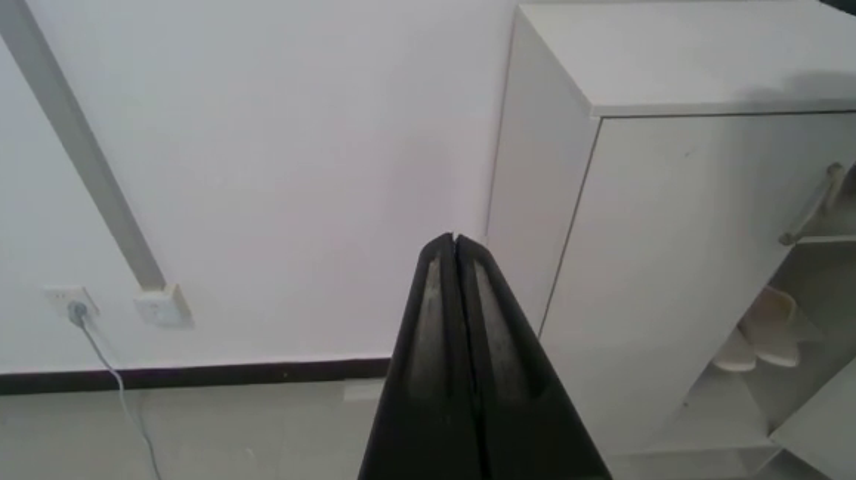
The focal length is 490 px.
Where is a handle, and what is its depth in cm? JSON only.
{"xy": [822, 201], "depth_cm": 49.0}
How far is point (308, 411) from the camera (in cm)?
115.9
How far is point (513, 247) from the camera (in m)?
0.704
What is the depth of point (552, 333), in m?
0.605
